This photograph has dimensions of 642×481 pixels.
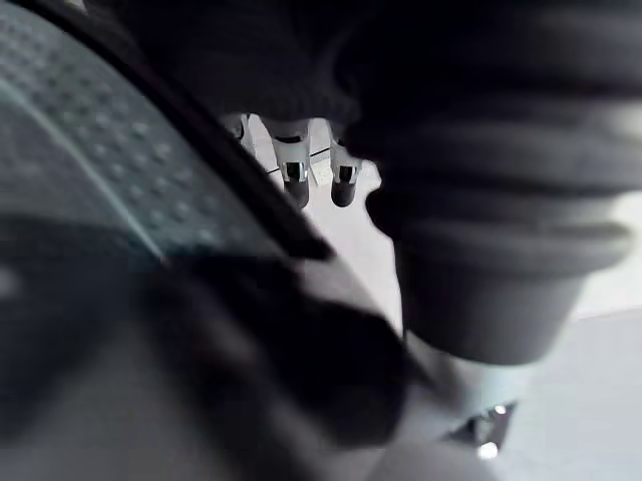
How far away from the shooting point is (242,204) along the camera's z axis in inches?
2.44

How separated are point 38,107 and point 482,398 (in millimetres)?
105

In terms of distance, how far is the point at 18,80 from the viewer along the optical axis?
58 millimetres

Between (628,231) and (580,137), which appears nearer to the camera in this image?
(580,137)

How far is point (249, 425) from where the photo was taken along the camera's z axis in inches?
2.17

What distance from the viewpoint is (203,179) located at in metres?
0.061

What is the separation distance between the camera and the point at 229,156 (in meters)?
0.062

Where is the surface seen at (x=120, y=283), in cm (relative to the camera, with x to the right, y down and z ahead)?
(-4.0, 0.6, 5.8)

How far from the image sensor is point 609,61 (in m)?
0.039

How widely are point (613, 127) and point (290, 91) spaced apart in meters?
0.058

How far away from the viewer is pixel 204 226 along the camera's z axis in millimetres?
61

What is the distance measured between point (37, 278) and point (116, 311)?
0.58 inches

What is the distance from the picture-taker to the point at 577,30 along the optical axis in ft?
0.128

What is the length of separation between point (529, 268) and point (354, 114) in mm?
48

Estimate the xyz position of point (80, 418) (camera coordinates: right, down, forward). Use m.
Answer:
(-0.036, 0.024, 0.043)

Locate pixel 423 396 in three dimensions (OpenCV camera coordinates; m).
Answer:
(0.019, 0.030, 0.062)

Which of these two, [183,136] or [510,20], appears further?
[183,136]

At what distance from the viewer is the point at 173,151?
0.198 feet

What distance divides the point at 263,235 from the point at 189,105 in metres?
0.030

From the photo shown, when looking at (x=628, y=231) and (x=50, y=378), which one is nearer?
(x=50, y=378)
